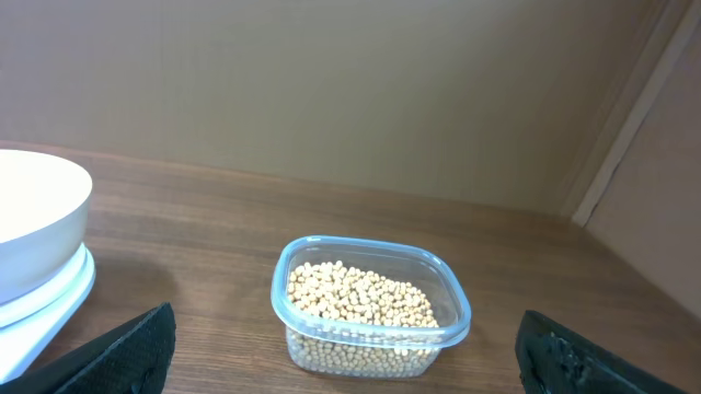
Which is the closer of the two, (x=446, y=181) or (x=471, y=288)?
(x=471, y=288)

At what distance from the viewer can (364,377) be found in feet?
0.973

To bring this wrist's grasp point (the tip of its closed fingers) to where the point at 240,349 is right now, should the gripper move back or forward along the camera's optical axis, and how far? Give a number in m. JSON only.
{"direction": "forward", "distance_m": 0.205}

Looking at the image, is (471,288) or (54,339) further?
(471,288)

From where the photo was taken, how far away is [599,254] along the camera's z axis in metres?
0.585

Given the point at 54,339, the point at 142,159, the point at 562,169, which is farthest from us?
the point at 562,169

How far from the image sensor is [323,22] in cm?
52.3

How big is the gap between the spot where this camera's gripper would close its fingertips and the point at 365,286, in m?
0.241

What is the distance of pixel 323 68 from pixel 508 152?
0.361m

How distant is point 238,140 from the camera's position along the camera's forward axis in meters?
0.597

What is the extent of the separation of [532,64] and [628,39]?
0.154m

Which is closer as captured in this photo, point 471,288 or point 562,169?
point 471,288

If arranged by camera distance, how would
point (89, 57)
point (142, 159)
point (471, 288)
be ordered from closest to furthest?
point (471, 288), point (89, 57), point (142, 159)

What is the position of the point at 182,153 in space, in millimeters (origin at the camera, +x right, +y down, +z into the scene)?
(-279, -72, 600)

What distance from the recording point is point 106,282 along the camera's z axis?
1.109 ft

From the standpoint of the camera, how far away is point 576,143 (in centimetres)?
64.2

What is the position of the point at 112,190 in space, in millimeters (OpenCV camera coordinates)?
(-324, -7, 487)

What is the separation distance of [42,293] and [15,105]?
0.456m

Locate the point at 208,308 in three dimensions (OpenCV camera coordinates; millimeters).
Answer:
(-130, 106, 334)

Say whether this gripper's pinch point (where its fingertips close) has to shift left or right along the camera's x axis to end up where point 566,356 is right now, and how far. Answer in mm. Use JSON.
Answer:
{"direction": "right", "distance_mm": 47}

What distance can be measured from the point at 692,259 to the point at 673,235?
0.043m

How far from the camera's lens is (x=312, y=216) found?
52.6 centimetres

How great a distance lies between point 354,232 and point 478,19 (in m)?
0.373

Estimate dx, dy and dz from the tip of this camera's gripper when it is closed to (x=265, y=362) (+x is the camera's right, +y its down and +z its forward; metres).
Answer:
(-0.067, 0.104, 0.199)

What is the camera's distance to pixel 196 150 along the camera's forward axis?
59.9cm

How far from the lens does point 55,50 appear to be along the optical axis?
51.6 centimetres

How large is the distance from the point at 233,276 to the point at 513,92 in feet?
1.707
